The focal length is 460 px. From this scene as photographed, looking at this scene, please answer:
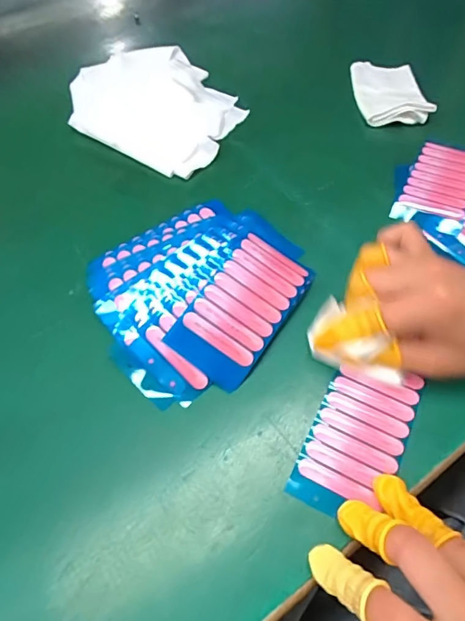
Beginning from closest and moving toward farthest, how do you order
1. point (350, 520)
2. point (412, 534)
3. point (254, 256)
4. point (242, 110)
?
point (412, 534)
point (350, 520)
point (254, 256)
point (242, 110)

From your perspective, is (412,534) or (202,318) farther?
(202,318)

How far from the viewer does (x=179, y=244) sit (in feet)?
1.10

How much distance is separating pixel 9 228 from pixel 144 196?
111 millimetres

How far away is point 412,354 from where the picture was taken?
27.6cm

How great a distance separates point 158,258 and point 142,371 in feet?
0.28

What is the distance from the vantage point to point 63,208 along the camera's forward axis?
0.38 meters

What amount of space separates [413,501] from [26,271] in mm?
299

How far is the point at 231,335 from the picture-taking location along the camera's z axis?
0.29 m

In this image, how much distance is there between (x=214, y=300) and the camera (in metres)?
0.30

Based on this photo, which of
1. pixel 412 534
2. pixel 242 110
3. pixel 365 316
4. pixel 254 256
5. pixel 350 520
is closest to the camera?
pixel 412 534

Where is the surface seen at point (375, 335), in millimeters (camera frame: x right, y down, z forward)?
(87, 15, 276)

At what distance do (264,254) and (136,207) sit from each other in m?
0.12

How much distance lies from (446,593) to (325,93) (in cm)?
46.3

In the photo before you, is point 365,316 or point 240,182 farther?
point 240,182

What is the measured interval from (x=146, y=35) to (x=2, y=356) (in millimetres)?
445

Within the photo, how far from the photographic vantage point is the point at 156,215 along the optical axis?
373 millimetres

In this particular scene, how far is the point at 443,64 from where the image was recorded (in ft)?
2.03

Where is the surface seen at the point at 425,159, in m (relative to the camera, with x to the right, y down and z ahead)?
(0.170, -0.133, 0.401)

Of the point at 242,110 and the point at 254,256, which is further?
the point at 242,110

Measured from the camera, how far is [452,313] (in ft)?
0.83

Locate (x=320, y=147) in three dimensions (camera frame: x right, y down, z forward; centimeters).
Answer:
(8.4, -15.4, 43.2)

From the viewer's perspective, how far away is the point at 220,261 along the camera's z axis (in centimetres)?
31.5
